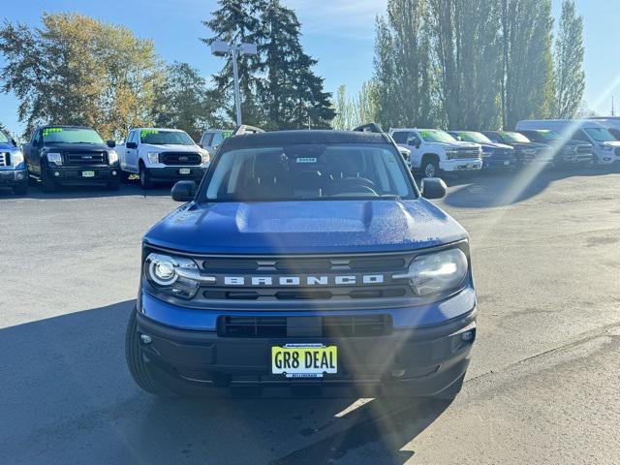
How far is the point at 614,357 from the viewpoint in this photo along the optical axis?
13.2 feet

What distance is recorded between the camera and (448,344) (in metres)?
2.62

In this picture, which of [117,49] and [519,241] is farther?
[117,49]

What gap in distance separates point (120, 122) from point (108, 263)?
33.3 meters

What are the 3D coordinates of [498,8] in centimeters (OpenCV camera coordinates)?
(1321, -1572, 3638)

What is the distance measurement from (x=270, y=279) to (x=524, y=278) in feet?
15.4

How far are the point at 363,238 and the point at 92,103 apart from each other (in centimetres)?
3713

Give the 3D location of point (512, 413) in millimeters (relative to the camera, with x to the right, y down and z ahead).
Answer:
(1259, 1121, 3219)

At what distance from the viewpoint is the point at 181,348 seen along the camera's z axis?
257 centimetres

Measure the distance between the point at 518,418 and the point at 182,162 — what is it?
13943 mm

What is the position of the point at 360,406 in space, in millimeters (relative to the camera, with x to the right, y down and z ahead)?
(325, 1110, 3311)

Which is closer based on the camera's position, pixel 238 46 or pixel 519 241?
pixel 519 241

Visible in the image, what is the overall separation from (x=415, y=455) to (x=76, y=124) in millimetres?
37180

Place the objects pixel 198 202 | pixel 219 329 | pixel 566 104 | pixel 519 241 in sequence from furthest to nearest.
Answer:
pixel 566 104 > pixel 519 241 > pixel 198 202 > pixel 219 329

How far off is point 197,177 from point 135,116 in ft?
83.8

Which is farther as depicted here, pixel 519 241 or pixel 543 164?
pixel 543 164

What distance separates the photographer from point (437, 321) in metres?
2.61

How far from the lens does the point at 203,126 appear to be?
40500 mm

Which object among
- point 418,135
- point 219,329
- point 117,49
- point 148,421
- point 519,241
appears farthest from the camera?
point 117,49

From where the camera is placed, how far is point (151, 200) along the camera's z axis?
1409 centimetres

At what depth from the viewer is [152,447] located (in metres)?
2.89

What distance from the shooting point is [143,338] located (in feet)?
8.96

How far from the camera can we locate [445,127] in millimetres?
37875
